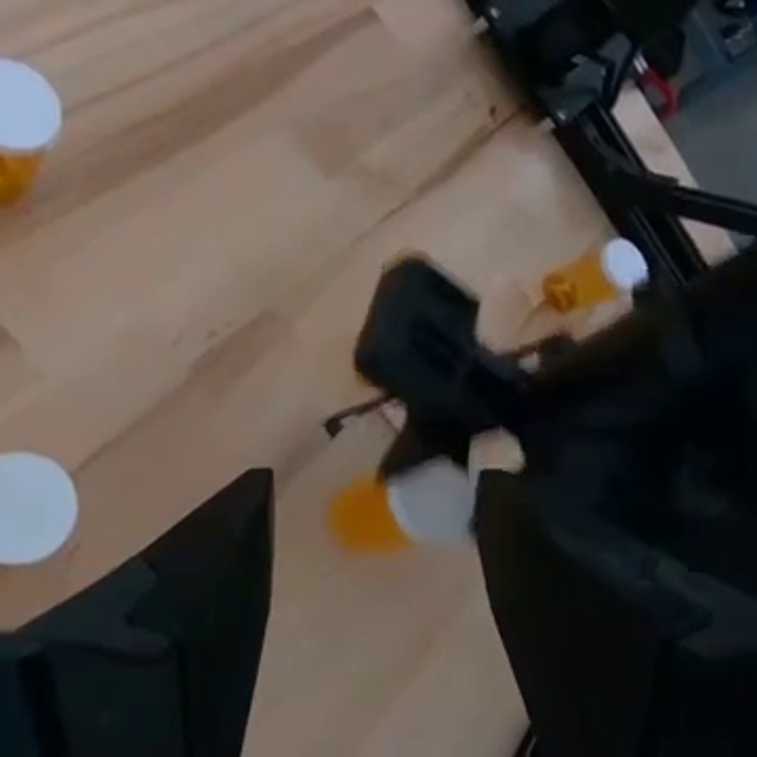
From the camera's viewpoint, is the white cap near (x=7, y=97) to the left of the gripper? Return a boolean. True
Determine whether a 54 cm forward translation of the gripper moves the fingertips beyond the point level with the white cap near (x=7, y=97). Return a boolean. True
